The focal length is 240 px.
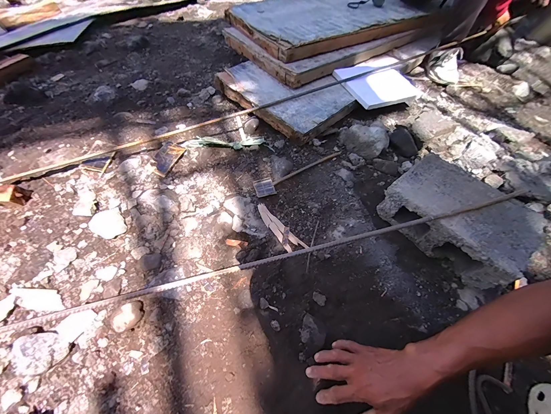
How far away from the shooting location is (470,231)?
47.6 cm

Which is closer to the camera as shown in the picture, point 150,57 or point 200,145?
point 200,145

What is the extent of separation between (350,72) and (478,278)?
2.686 feet

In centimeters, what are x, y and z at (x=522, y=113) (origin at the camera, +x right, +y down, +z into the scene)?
(97.7, -36.8, 93.1)

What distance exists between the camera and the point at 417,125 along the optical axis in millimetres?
758

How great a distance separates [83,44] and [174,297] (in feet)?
3.901

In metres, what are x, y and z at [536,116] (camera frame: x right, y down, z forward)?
(1.025, -0.354, 0.924)

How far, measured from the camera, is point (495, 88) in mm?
1087

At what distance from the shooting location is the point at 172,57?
3.470ft

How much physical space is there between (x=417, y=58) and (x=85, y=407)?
1.570 metres

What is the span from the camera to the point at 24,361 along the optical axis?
0.414 metres

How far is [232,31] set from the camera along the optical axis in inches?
38.76

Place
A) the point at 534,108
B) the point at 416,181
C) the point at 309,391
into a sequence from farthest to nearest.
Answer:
1. the point at 534,108
2. the point at 416,181
3. the point at 309,391

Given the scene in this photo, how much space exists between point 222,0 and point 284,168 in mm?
1677

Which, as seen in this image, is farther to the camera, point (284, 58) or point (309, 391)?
point (284, 58)

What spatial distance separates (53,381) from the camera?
0.424 m

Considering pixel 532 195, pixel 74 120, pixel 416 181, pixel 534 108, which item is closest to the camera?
pixel 416 181

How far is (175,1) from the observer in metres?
1.550

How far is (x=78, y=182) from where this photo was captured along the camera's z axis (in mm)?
623

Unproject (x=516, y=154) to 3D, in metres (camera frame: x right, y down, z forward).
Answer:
(0.759, -0.163, 0.741)

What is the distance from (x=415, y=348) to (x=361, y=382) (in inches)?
3.91

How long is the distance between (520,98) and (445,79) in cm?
31.2

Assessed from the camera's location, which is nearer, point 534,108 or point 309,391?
point 309,391
